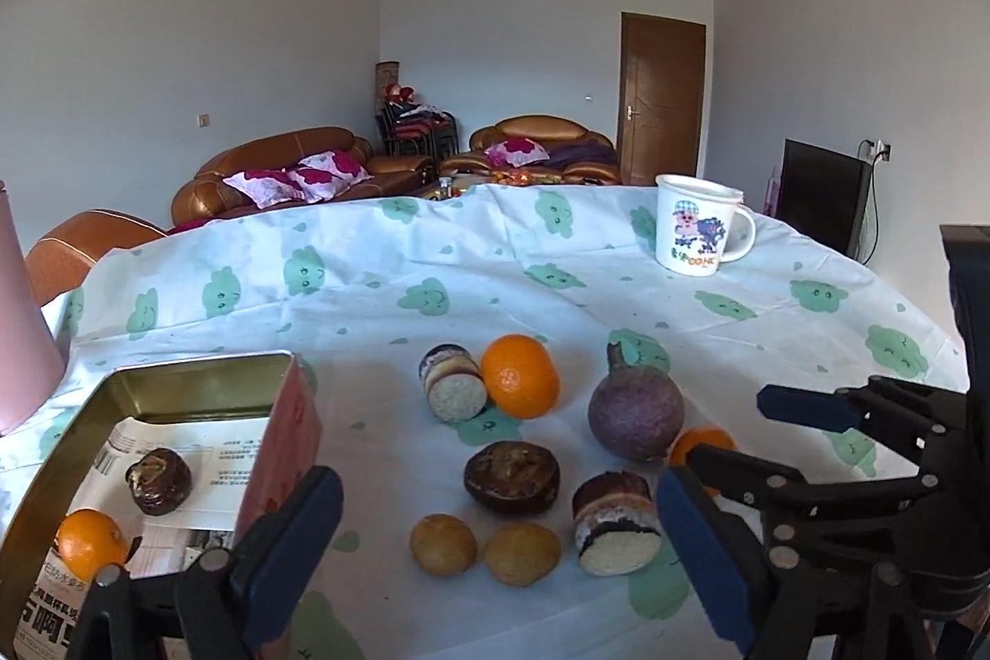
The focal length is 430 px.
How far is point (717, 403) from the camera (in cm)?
24.0
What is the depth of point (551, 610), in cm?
14.0
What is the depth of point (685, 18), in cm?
296.8
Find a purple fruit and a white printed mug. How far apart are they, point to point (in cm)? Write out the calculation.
Purple fruit: at (636, 410), depth ≈ 18.5 cm
White printed mug: at (697, 212), depth ≈ 38.2 cm
Offset in the image plane ≈ 22.0 cm
Depth offset = 38.2 − 18.5 = 19.7 cm
Straight-line distance = √(offset in the image plane² + depth offset²) = √(22.0² + 19.7²) = 29.5 cm
